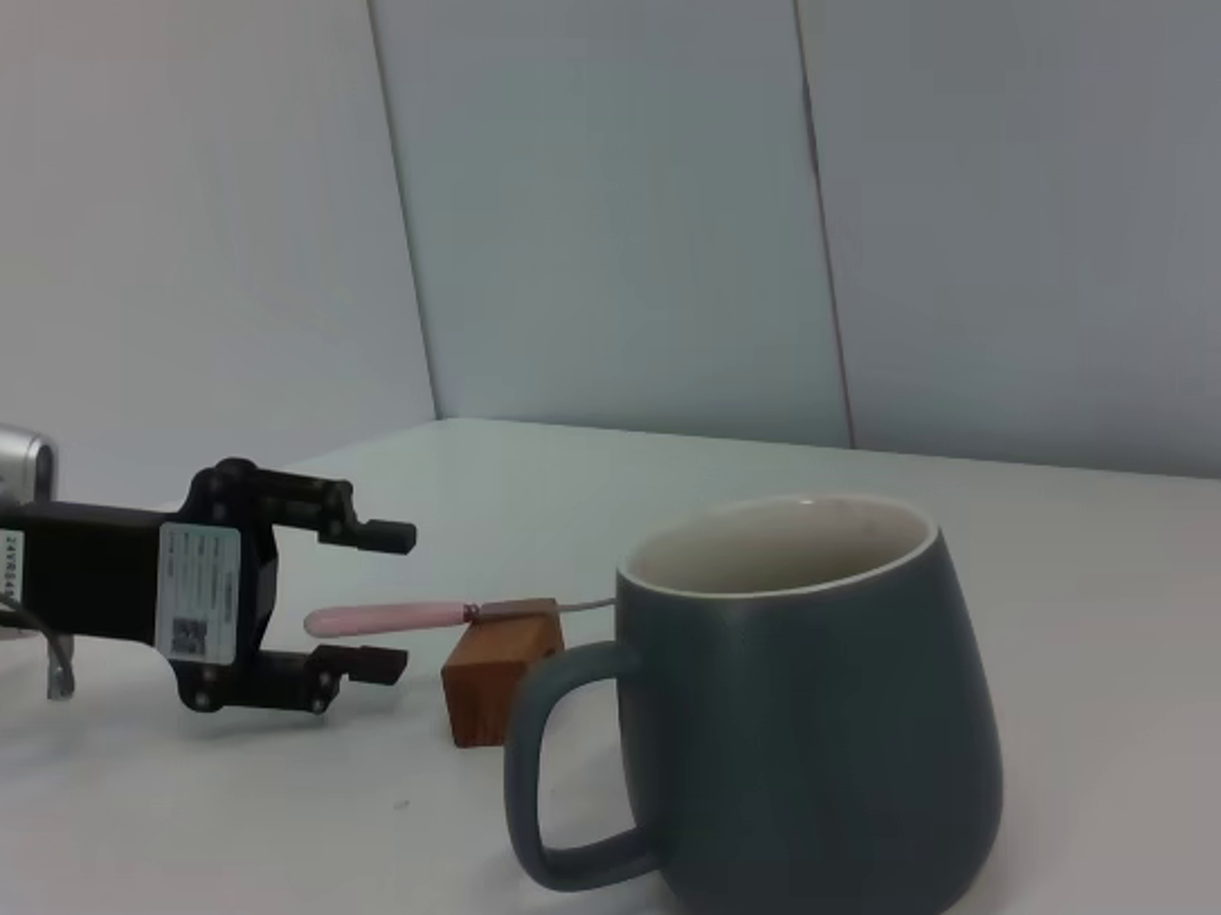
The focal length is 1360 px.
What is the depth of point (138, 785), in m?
0.497
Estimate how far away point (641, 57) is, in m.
0.838
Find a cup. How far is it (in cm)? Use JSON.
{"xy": [812, 752], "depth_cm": 32.1}
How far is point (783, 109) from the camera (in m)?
0.768
